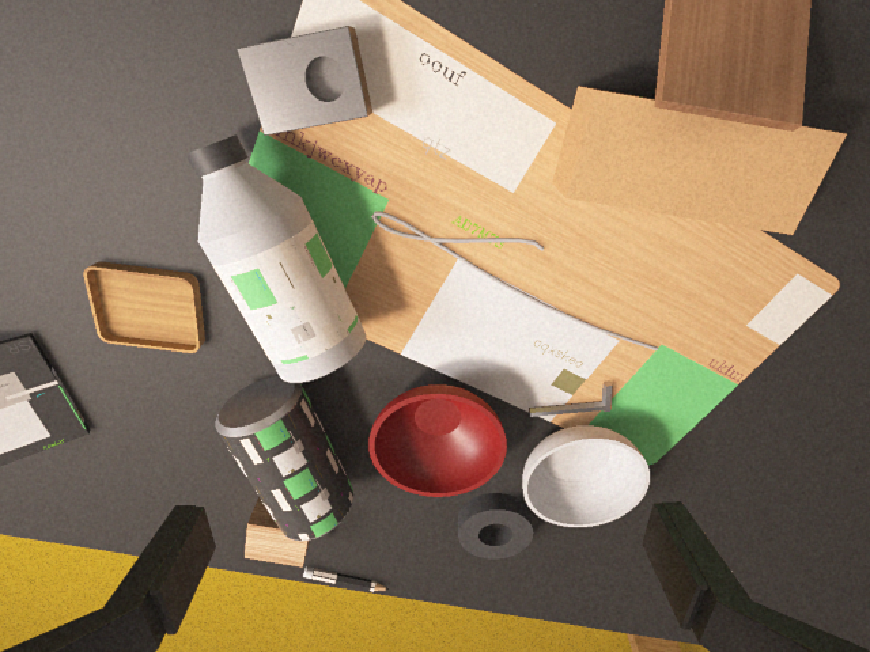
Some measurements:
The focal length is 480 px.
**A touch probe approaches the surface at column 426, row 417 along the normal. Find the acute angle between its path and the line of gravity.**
~0°

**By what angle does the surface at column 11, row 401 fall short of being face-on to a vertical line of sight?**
~31°

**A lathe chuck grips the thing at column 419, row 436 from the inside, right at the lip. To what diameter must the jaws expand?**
~97 millimetres

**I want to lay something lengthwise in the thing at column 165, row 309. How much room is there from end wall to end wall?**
~70 millimetres

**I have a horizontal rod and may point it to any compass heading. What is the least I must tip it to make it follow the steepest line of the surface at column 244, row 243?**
~8°

